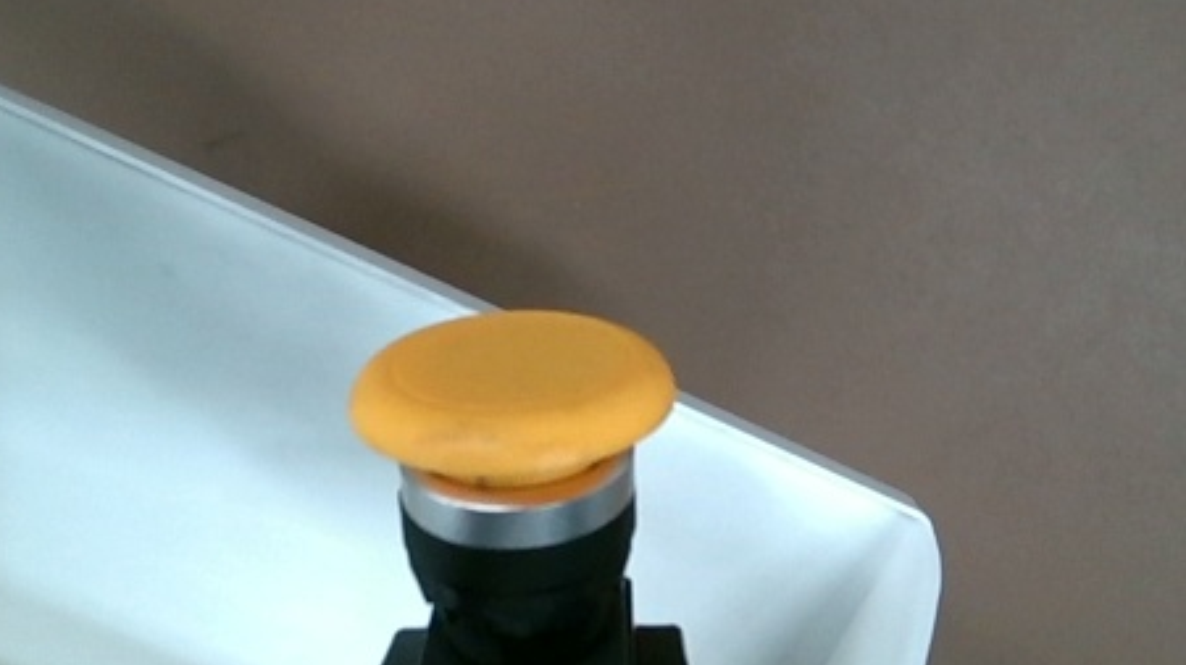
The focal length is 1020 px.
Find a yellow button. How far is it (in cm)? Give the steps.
Pixel: (500, 398)
Opposite edges: (353, 399), (671, 399)
Apparent span = 671 - 353 = 318 px
Actual span: about 3.8 cm
Distance = focal length * actual span / apparent span = 1020 * 3.8 / 318 = 12.2 cm
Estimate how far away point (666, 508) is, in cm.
25.7
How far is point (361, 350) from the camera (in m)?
0.246
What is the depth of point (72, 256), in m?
0.239
